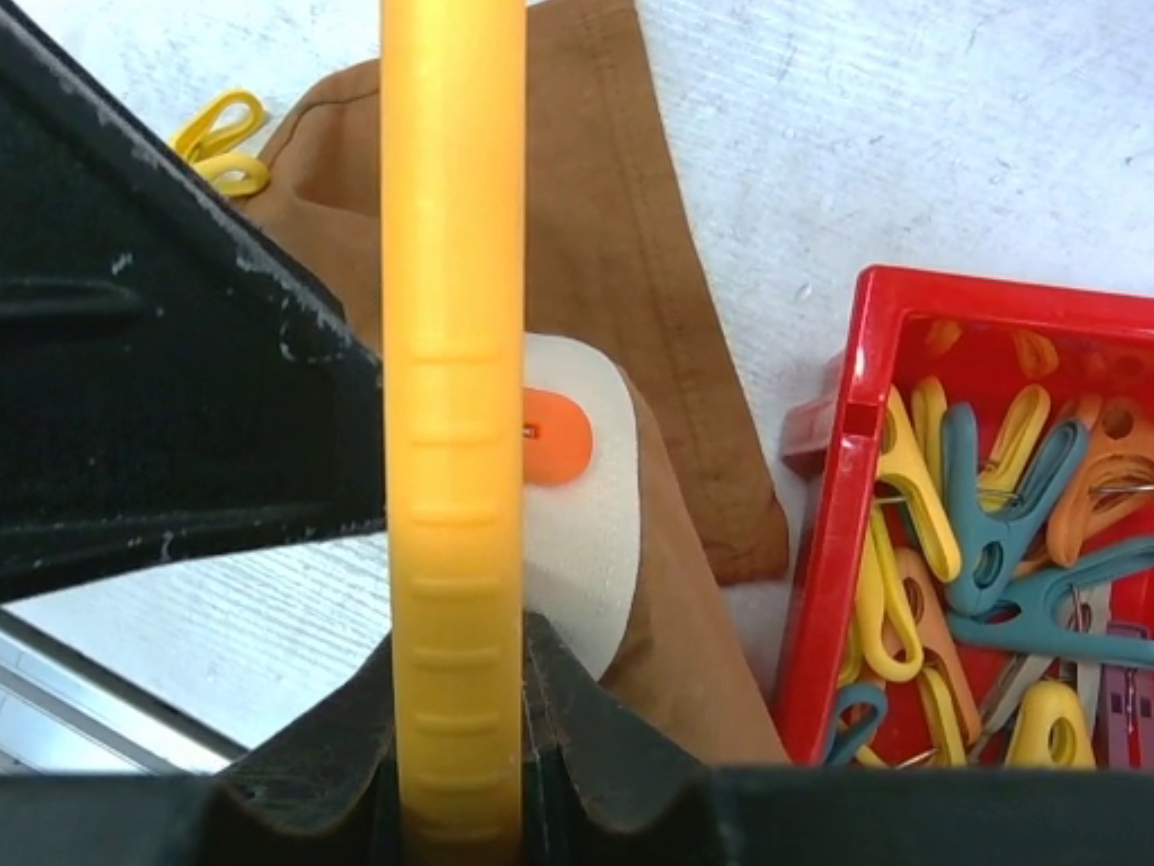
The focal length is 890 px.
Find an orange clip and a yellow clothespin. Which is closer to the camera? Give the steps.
Orange clip: pixel (555, 425), depth ≈ 14.1 cm
Yellow clothespin: pixel (203, 143), depth ≈ 30.1 cm
Depths: 14.1 < 30.1
Closer: orange clip
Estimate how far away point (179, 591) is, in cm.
31.2
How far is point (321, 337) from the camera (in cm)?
8.2
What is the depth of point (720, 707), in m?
0.16
